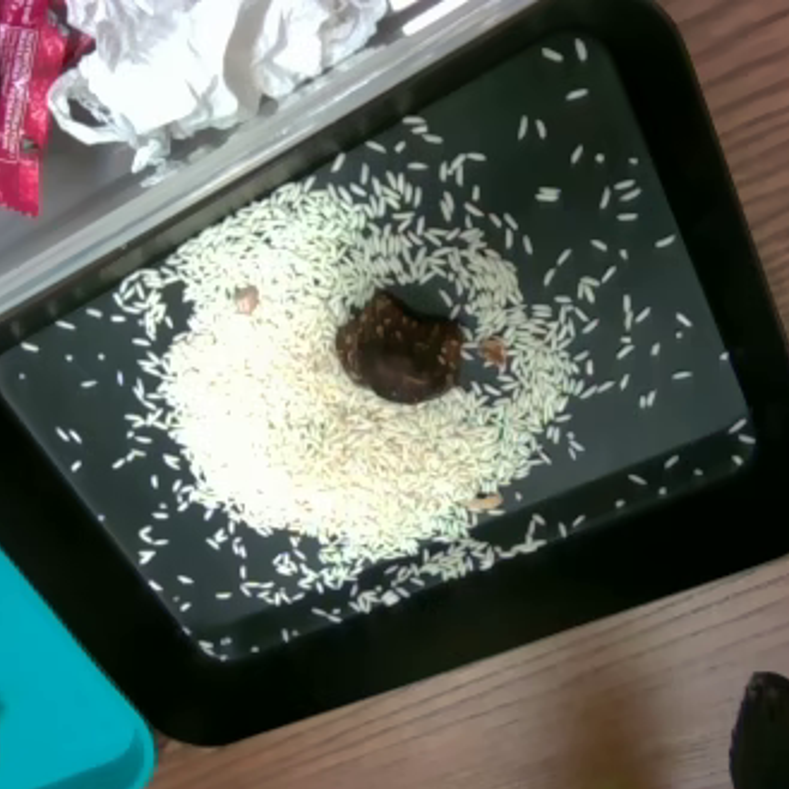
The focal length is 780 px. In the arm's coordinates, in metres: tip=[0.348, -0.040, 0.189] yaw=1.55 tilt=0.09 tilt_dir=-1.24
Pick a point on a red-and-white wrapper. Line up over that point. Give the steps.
Red-and-white wrapper: at (20, 37)
Going straight down, the gripper lands at: (408, 283)
Gap right in the picture ≈ -0.110 m
Gap up in the picture ≈ 0.075 m
Picture right, in the arm's axes = (cos(yaw), sin(yaw)) = (cos(1.55), sin(1.55)) = (0.021, 1.000)
Picture up, in the arm's axes = (-sin(yaw), cos(yaw)) = (-1.000, 0.021)
Move = gap right * picture right + gap up * picture up = -0.110 * (0.021, 1.000) + 0.075 * (-1.000, 0.021) = (-0.077, -0.108) m
Goal = tip + move = (0.348, -0.040) + (-0.077, -0.108) = (0.271, -0.148) m
Length of the move = sqrt((-0.077)^2 + (-0.108)^2) = 0.133 m
Lined up already (within 0.02 m)? 0.133 >= 0.02, so no
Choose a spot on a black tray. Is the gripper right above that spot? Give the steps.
Black tray: at (655, 550)
Going straight down, the gripper lands at: (408, 283)
Gap right in the picture ≈ 0.095 m
Gap up in the picture ≈ -0.094 m
Picture right, in the arm's axes = (cos(yaw), sin(yaw)) = (cos(1.55), sin(1.55)) = (0.021, 1.000)
Picture up, in the arm's axes = (-sin(yaw), cos(yaw)) = (-1.000, 0.021)
Move = gap right * picture right + gap up * picture up = 0.095 * (0.021, 1.000) + (-0.094) * (-1.000, 0.021) = (0.096, 0.093) m
Goal = tip + move = (0.348, -0.040) + (0.096, 0.093) = (0.444, 0.053) m
Length of the move = sqrt(0.096^2 + 0.093^2) = 0.134 m
Lined up (within 0.02 m)? 0.134 >= 0.02, so no
